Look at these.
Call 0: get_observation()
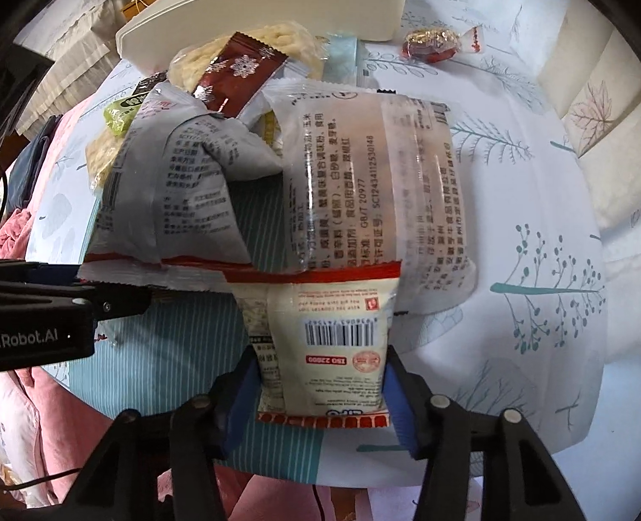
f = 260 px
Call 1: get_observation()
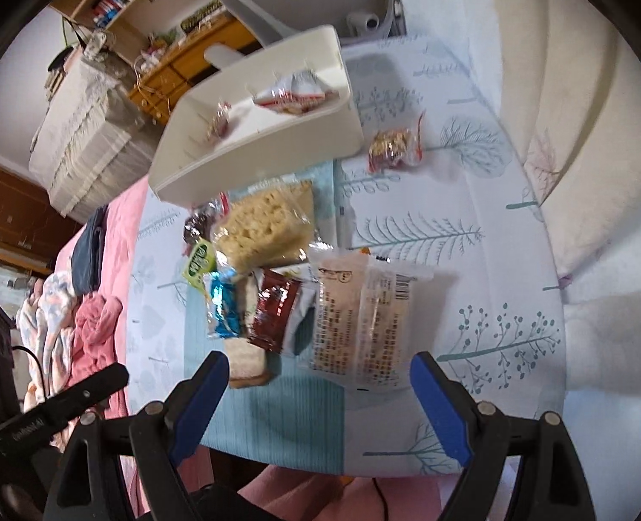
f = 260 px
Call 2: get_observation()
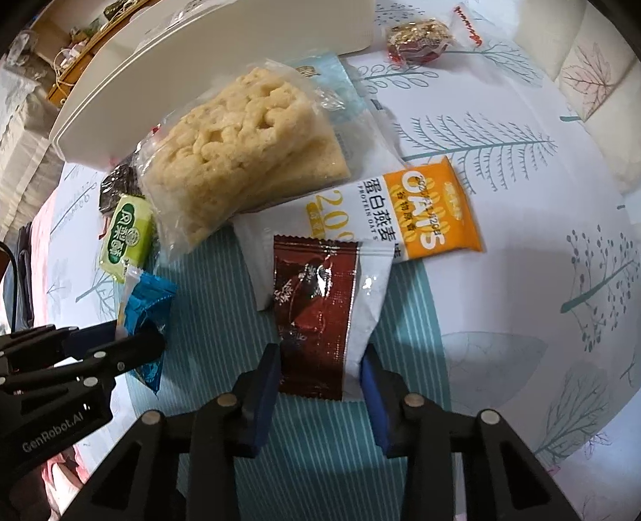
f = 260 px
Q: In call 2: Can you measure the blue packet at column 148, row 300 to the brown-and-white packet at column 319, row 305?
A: That's roughly 103 mm.
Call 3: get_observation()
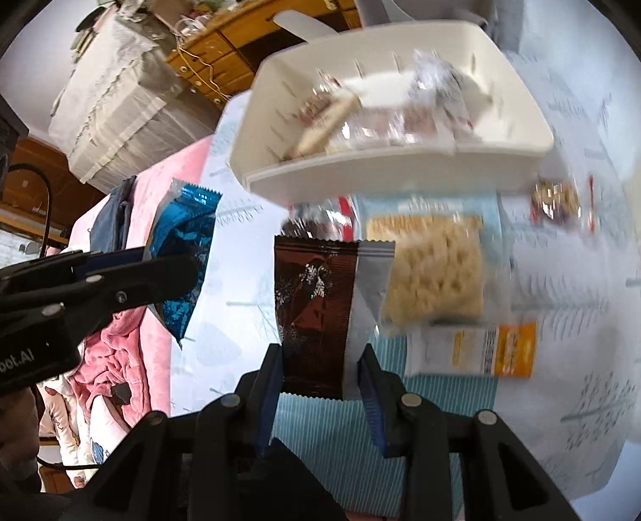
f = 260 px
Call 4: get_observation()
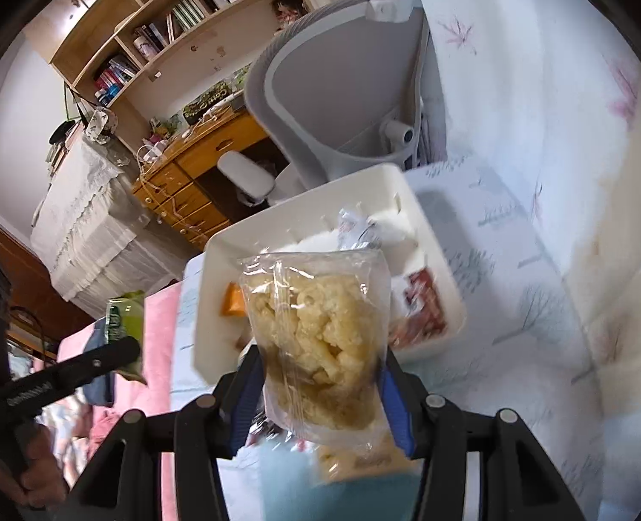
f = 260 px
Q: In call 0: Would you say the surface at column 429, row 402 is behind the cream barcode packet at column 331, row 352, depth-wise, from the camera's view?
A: nope
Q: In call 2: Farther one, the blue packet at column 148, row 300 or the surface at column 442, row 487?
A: That would be the blue packet at column 148, row 300.
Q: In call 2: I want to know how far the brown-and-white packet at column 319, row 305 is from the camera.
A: About 109 mm.
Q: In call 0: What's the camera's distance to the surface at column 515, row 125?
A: Approximately 164 mm.
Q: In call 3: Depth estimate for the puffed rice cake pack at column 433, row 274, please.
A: It's about 177 mm away.
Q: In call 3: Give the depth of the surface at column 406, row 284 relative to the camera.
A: Somewhere near 182 mm.
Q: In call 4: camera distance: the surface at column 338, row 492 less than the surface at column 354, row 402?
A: nope
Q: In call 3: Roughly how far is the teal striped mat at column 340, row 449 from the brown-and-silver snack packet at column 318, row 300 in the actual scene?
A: 204 mm or so.
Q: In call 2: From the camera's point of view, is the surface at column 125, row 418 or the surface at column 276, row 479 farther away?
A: The farther one is the surface at column 125, row 418.
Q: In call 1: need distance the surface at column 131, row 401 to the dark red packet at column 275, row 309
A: Looks like 397 mm.
